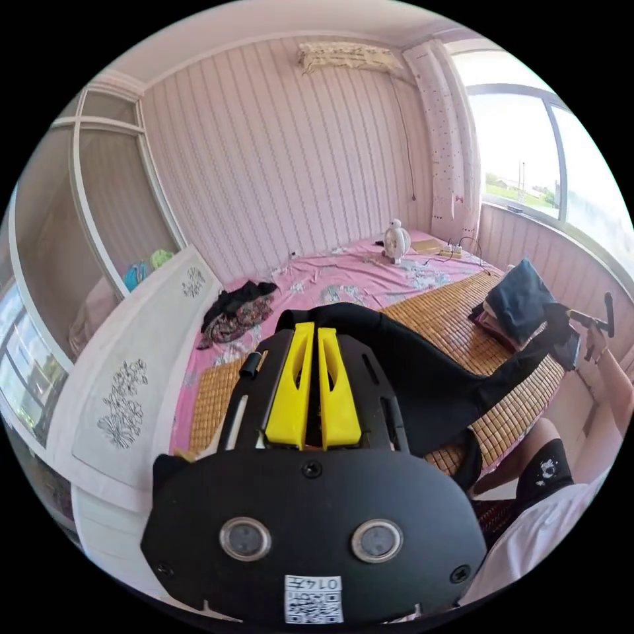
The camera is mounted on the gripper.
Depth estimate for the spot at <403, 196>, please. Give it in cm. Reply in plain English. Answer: I'd estimate 153 cm.
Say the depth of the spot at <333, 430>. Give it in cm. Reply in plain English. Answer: The spot at <333, 430> sits about 6 cm away.
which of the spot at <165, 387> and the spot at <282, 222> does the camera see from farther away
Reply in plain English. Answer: It would be the spot at <282, 222>.
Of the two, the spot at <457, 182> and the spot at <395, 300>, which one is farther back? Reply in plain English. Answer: The spot at <457, 182> is farther.
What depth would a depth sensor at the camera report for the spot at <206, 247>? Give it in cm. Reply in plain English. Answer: 147 cm from the camera.
